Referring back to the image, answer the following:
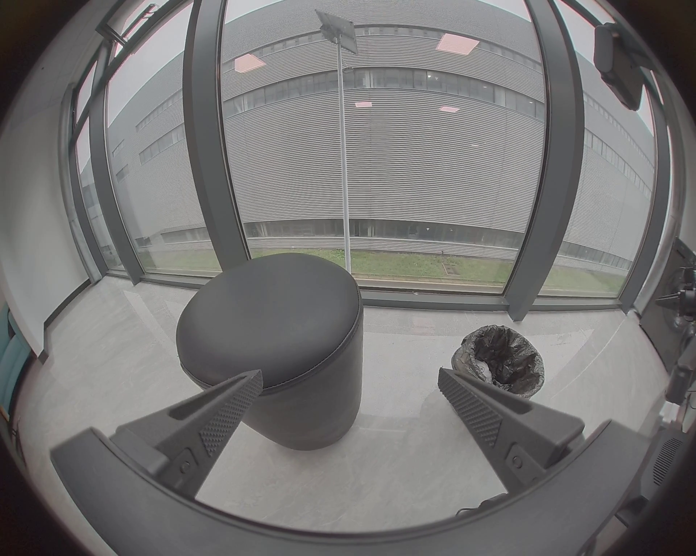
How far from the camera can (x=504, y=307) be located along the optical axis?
2.621 ft

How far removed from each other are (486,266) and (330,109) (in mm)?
959

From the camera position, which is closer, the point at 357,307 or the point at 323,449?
the point at 357,307

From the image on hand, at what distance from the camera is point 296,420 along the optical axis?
22.7 cm

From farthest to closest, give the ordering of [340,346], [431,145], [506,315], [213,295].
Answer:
[506,315] > [431,145] > [213,295] > [340,346]

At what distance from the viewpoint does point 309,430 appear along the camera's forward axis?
271 millimetres

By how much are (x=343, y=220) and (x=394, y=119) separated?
44.5 cm

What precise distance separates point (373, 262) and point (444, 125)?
2.098ft

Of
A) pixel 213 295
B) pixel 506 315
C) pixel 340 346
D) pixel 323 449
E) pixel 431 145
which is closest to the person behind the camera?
pixel 340 346

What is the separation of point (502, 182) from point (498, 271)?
17.23 inches

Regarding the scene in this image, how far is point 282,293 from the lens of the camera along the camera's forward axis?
11.00 inches

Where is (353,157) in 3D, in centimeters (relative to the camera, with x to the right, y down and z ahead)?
(1.7, -46.0, 63.2)

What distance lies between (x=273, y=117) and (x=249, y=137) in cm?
13.2

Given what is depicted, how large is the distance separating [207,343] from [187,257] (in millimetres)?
1240

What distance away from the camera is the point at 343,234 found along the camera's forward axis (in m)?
0.81

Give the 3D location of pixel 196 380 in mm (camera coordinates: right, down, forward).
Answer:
(-187, 124, 173)

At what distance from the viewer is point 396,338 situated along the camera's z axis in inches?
28.87

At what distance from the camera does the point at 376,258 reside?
85.9 cm

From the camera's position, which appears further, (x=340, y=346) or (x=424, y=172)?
(x=424, y=172)

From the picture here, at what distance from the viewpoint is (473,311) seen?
0.83 m

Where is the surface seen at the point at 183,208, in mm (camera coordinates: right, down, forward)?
(-942, -408, 819)

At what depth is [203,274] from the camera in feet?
3.53

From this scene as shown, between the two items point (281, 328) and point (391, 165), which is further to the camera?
point (391, 165)
